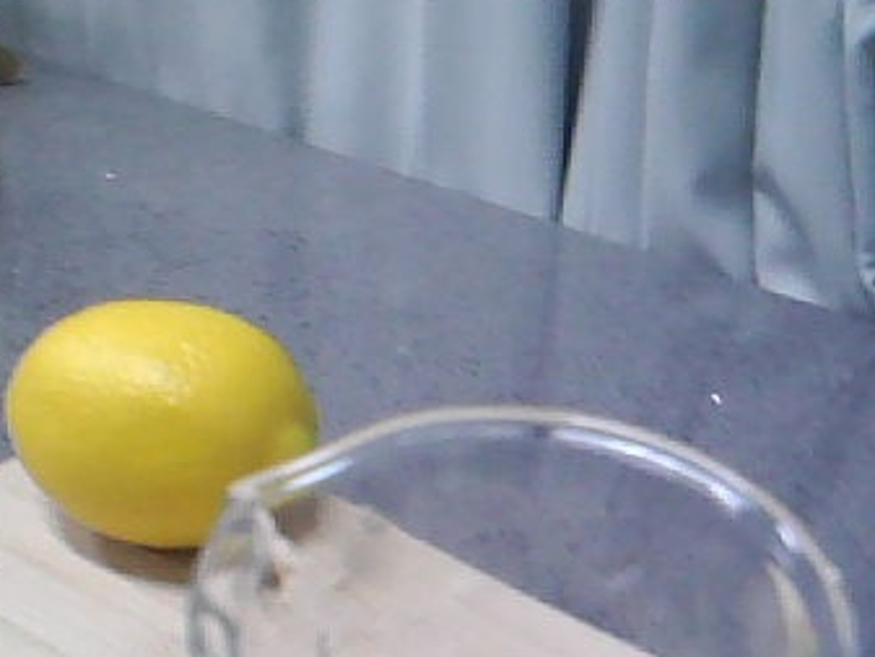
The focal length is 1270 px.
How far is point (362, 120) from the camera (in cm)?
76.7
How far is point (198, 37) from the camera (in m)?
0.809
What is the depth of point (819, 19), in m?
0.567
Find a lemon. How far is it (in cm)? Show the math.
Pixel: (146, 401)
Opposite edges: (52, 497), (253, 324)
Apparent size = √((253 − 52)² + (497 − 324)²) = 265 px
True size ≈ 6.8 cm
Distance from the camera = focal length × true size ÷ apparent size = 1270 × 6.8 ÷ 265 = 32.6 cm
